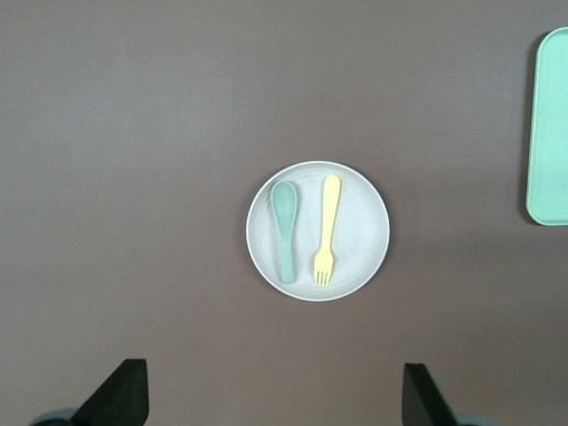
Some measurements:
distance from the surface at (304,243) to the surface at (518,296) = 327 mm
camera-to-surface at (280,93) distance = 599 mm
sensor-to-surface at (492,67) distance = 579 mm
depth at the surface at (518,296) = 621 mm
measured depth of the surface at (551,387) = 636 mm
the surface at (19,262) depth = 651 mm
